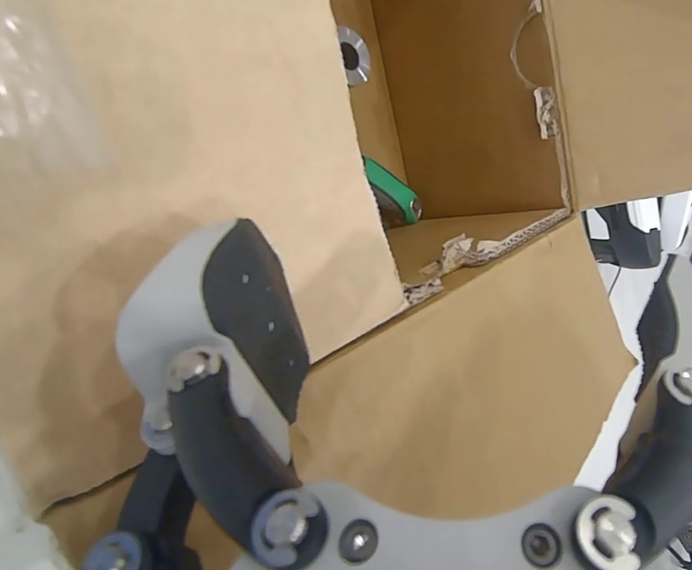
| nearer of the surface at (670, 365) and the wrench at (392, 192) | The surface at (670, 365) |
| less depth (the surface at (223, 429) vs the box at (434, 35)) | The surface at (223, 429) |
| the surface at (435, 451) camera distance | 17.4 cm |
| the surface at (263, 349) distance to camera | 10.9 cm |
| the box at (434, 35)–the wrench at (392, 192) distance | 13.3 cm |
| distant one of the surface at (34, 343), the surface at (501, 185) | The surface at (501, 185) |
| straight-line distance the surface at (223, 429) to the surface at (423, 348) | 10.8 cm |
